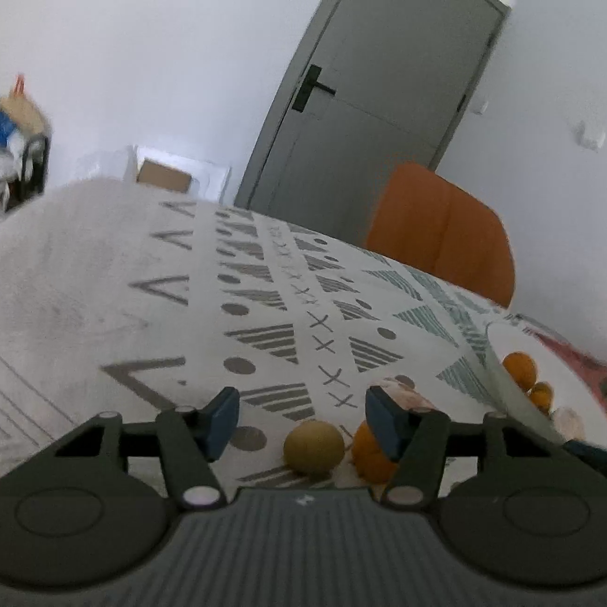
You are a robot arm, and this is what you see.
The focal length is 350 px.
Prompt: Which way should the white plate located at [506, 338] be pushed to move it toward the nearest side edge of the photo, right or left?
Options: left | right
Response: right

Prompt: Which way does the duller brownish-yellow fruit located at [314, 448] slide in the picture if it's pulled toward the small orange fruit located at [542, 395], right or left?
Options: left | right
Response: right

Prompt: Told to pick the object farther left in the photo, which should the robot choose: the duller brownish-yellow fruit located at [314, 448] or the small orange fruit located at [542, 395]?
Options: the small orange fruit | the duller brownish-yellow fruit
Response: the duller brownish-yellow fruit

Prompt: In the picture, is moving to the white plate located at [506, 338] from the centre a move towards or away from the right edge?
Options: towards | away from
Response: towards

